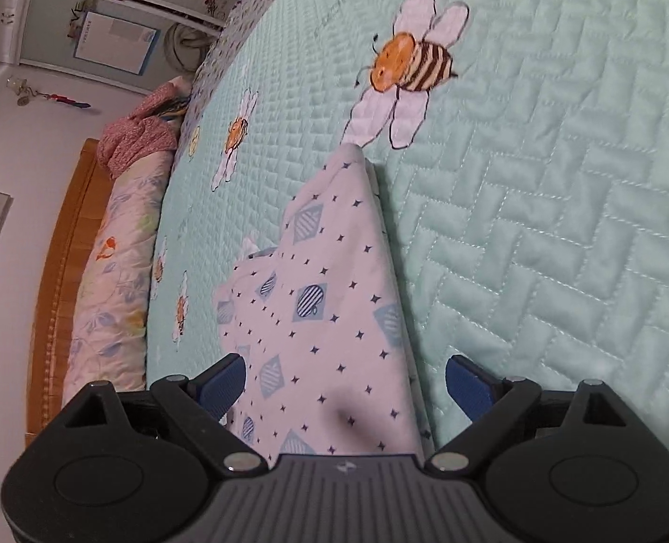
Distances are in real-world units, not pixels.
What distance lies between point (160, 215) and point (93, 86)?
183.7 cm

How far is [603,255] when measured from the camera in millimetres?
100

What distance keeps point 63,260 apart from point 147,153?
0.706 metres

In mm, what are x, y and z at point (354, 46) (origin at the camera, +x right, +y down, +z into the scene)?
(16, -206, 276)

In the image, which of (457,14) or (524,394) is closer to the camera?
(524,394)

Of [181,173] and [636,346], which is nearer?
[636,346]

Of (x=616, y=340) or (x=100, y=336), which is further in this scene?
(x=100, y=336)

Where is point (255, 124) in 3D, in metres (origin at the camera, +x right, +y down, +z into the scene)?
(-0.110, -0.204, 0.454)

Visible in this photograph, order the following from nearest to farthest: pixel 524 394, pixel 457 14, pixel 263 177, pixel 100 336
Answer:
pixel 524 394 → pixel 457 14 → pixel 263 177 → pixel 100 336

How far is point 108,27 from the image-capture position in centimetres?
162.4

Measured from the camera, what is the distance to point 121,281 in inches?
38.36

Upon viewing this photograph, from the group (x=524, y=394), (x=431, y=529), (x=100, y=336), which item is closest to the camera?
(x=431, y=529)

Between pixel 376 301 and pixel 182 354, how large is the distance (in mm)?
496

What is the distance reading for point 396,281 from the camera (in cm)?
17.5

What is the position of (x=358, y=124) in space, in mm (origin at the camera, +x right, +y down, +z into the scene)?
(16, -107, 242)

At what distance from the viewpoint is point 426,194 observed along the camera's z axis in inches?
7.04

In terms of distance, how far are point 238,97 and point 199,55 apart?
206.1 centimetres

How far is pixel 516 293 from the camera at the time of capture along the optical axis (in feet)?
0.419

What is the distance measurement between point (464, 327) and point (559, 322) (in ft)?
0.145

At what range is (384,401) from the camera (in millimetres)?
154

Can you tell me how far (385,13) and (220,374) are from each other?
0.303 meters

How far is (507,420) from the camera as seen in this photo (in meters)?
0.070

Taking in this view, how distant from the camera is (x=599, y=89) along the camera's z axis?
103 millimetres
